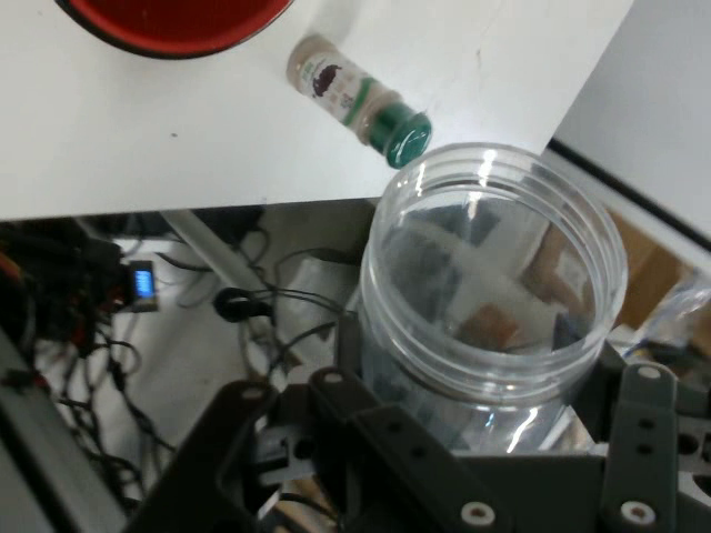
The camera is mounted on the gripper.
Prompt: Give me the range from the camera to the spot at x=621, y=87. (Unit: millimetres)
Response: About 1085 mm.

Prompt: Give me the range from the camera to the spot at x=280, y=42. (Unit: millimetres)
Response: About 425 mm.

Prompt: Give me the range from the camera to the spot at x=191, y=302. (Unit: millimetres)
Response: About 1420 mm.

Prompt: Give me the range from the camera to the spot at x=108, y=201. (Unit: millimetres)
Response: About 405 mm.

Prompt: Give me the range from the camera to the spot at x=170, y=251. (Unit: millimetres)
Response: About 1272 mm.

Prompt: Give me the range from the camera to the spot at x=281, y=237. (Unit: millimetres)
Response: About 1470 mm.

